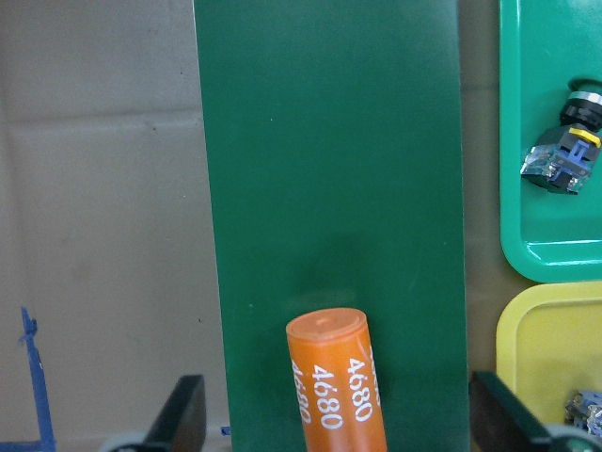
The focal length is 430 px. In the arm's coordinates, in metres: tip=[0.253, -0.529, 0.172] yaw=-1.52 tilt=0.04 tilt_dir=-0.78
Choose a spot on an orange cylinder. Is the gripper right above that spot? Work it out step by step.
Orange cylinder: at (329, 339)
Spot straight below the gripper: (324, 339)
Offset right in the picture: about 0.003 m
Offset up in the picture: about 0.000 m
Picture right, in the arm's axes = (cos(yaw), sin(yaw)) = (cos(-1.52), sin(-1.52)) = (0.051, -0.999)
Picture up, in the arm's axes = (-sin(yaw), cos(yaw)) = (0.999, 0.051)
Move = offset right * picture right + offset up * picture up = 0.003 * (0.051, -0.999) + 0.000 * (0.999, 0.051) = (0.000, -0.003) m
Target = tip + move = (0.253, -0.529) + (0.000, -0.003) = (0.253, -0.532) m
Length of the move = sqrt(0.000^2 + (-0.003)^2) = 0.003 m
Lined up (within 0.02 m)? 0.003 < 0.02, so yes
